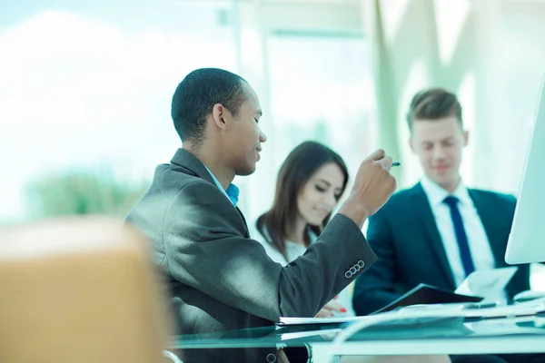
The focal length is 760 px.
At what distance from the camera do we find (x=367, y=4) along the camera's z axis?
5.30 metres

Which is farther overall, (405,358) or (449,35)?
(449,35)

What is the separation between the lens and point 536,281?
15.2 feet

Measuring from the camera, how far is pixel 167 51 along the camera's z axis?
5.00 meters

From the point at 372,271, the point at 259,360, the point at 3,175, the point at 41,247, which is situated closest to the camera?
the point at 41,247

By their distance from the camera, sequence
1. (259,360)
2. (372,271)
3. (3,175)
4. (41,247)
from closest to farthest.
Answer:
(41,247) < (259,360) < (372,271) < (3,175)

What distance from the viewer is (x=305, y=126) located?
5.26 meters

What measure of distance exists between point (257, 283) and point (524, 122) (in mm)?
4072

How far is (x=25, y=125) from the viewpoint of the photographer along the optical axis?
4.71m

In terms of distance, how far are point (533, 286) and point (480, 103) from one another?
1.33m

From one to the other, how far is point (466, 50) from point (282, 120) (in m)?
1.35

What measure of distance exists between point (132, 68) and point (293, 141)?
3.88 feet

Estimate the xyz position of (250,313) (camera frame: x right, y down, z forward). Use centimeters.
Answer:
(-4, 26, 152)

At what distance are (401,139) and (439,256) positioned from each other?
2740mm

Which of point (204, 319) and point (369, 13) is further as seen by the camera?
point (369, 13)

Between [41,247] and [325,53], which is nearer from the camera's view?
[41,247]

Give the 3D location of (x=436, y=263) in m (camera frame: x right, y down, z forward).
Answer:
(0.55, 0.27, 2.53)

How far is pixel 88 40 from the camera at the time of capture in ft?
16.0

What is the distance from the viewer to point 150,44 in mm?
4988

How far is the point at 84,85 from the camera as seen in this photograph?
485 cm

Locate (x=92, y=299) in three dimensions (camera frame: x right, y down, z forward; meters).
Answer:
(-0.16, 0.10, 0.67)

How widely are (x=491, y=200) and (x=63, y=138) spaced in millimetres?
2977

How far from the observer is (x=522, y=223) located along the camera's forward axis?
142cm
